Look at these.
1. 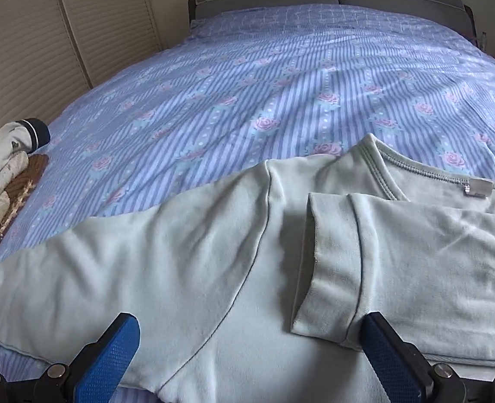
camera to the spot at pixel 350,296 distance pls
10.1 cm
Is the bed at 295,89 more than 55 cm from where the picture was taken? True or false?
false
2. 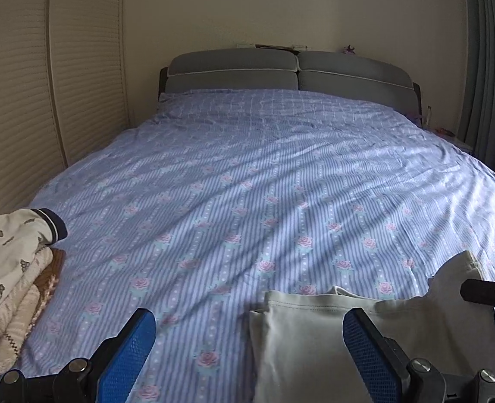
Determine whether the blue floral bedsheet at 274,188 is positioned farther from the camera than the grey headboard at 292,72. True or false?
false
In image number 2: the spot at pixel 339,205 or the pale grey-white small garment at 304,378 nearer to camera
the pale grey-white small garment at 304,378
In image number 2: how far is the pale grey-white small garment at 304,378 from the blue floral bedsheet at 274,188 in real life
35.9 cm
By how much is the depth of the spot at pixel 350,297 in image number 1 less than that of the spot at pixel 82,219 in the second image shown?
33.2 cm
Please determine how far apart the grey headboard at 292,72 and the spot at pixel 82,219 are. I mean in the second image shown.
163.9 cm
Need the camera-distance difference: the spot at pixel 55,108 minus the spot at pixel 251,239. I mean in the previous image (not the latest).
93.2 cm
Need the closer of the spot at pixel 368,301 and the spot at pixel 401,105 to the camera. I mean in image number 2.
the spot at pixel 368,301
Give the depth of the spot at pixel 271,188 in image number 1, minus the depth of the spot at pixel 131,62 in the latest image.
-174.2 cm
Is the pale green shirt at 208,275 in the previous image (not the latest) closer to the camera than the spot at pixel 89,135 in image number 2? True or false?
true
